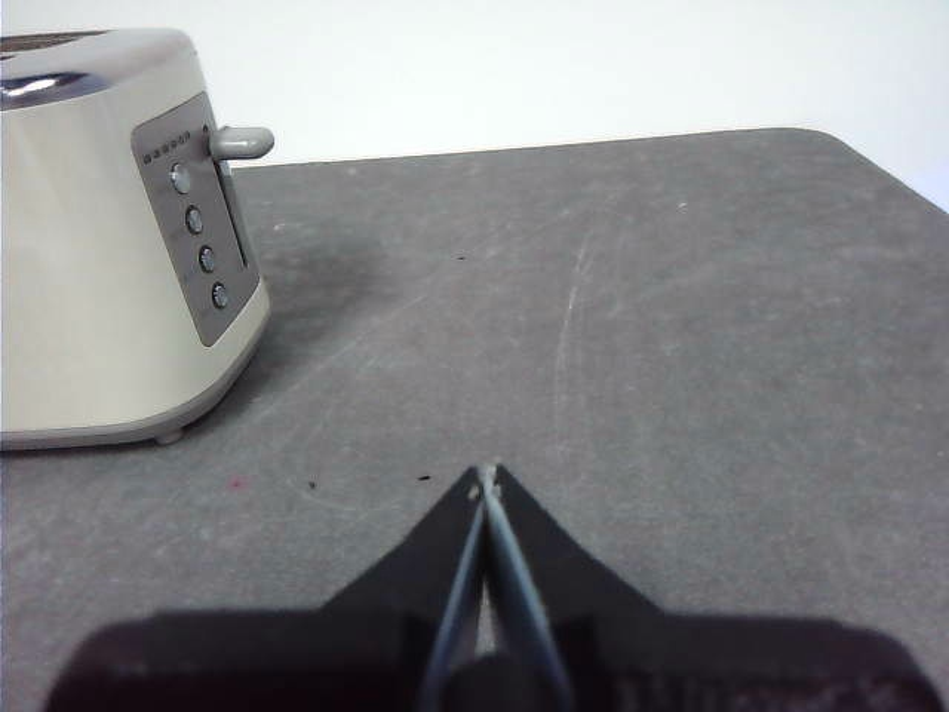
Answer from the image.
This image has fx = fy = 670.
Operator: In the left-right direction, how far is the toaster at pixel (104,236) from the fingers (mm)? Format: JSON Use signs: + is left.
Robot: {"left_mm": 161}
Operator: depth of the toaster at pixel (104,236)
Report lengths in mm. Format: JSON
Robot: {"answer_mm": 283}
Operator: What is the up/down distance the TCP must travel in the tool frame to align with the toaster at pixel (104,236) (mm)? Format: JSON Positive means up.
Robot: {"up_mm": 16}
